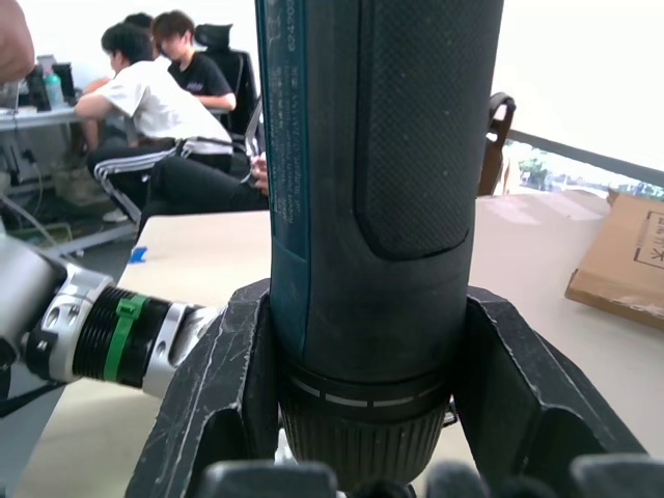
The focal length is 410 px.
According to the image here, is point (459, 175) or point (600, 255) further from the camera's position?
point (600, 255)

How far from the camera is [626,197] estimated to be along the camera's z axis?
65.6 centimetres

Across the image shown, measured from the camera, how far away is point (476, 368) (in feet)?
0.240

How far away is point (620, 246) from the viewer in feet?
1.615

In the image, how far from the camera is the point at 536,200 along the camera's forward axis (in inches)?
29.46

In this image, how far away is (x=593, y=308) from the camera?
0.430 meters

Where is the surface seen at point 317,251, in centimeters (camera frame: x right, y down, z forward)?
(-0.2, 0.1, 6.3)

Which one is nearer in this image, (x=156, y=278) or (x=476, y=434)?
(x=476, y=434)

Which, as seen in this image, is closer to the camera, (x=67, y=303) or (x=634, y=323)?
(x=67, y=303)

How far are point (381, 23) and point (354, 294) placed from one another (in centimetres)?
3.8

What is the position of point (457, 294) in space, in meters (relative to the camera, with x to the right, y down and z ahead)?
(0.021, 0.009, 0.071)

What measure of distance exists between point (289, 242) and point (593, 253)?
51.6 centimetres

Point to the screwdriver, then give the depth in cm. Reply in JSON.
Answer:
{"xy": [372, 206], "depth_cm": 5.9}

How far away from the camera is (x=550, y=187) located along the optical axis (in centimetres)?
116.3

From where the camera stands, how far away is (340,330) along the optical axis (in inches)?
2.62

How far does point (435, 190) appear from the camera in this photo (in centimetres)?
6.0

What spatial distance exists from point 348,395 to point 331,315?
0.016 meters

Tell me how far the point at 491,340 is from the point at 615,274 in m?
0.454
